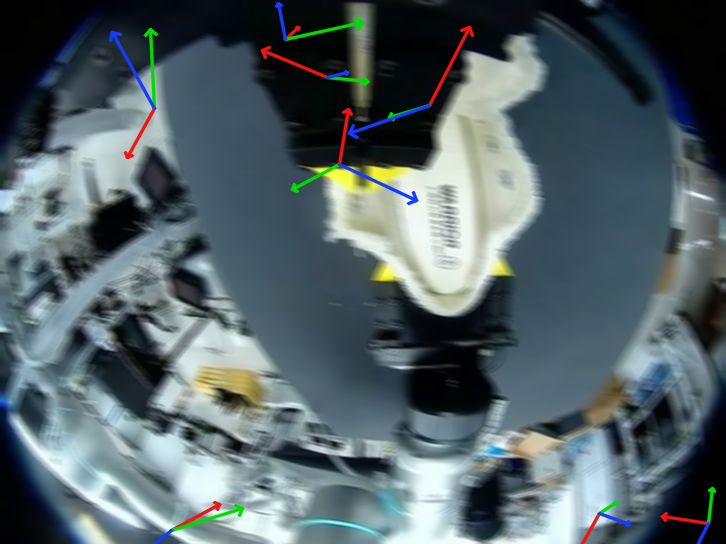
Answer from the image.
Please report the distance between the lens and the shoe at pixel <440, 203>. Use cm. 16.6 cm
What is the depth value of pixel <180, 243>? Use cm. 92.0 cm
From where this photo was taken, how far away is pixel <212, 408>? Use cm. 313.7 cm
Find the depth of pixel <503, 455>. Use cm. 91.6 cm
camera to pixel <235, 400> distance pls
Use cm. 178.8 cm
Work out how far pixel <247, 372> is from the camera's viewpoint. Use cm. 189.6 cm
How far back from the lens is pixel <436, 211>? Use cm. 17.0 cm
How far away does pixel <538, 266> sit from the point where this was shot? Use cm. 19.4 cm
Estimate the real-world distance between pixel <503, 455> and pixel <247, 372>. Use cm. 210.3 cm
